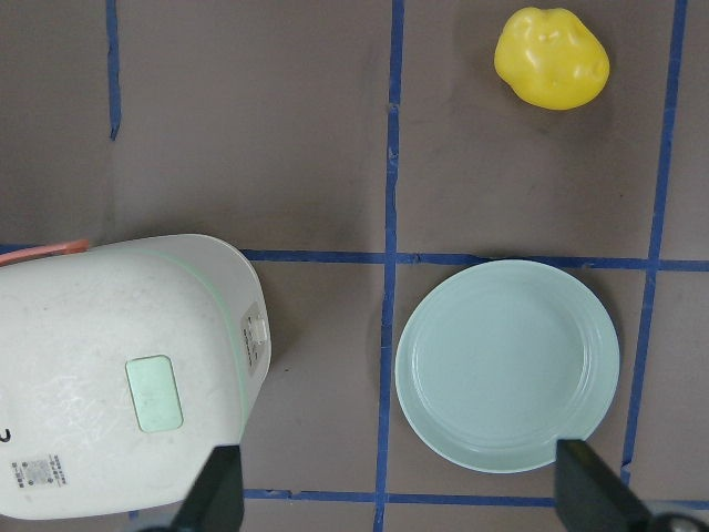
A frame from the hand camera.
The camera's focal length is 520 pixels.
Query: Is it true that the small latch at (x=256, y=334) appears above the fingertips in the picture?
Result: yes
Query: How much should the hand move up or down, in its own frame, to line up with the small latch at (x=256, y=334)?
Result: down 2.2 cm
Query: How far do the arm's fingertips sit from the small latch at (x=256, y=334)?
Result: 25.6 cm
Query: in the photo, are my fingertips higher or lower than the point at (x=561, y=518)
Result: higher
